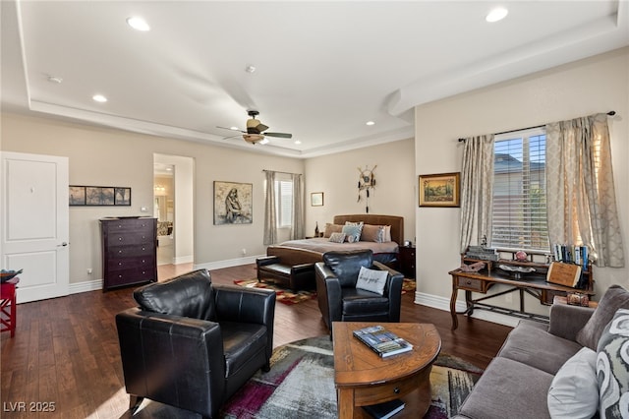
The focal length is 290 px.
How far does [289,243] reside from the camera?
6.25 m

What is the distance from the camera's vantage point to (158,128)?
5.63m

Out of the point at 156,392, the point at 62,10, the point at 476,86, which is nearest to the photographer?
the point at 156,392

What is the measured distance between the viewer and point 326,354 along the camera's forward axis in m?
2.76

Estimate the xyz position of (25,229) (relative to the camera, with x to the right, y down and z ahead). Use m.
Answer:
(-4.47, 0.31, 4.40)

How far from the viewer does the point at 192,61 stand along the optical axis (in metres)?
3.21

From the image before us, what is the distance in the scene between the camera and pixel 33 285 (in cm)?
446

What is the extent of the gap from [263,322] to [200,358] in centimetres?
72

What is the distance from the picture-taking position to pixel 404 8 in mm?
2383

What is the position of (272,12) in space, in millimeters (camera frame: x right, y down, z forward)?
(-355, -1674, 2424)

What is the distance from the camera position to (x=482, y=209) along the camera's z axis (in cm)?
366

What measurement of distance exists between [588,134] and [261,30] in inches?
135

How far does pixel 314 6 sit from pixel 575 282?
346 centimetres

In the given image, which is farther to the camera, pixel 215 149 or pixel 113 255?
pixel 215 149

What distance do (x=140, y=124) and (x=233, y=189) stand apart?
249cm

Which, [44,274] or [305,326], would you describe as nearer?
[305,326]

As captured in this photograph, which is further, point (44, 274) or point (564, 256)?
point (44, 274)

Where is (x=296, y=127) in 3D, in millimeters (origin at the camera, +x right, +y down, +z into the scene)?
(-377, -1703, 5918)

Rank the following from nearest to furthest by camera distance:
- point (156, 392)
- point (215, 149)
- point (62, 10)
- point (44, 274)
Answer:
point (156, 392), point (62, 10), point (44, 274), point (215, 149)

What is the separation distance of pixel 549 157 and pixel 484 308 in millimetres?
1947

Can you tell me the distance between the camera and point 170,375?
1.85 metres

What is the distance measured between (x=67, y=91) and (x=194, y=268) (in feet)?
13.5

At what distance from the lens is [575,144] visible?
9.87 ft
